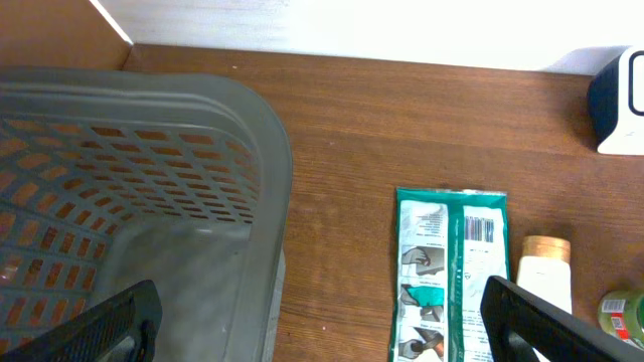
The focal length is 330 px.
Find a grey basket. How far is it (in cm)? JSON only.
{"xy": [146, 156], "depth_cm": 27.2}
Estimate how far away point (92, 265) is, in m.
0.39
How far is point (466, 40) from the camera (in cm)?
49.9
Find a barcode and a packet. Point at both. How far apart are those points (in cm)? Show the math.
Barcode: at (479, 226), depth ≈ 41.7 cm
Packet: at (453, 221), depth ≈ 42.4 cm
Offset across the image ≈ 3.2 cm
Depth offset = 42.4 - 41.7 = 0.7 cm
Distance = √(offset across the image² + depth offset²) = √(3.2² + 0.7²) = 3.3 cm
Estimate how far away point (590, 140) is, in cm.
47.8
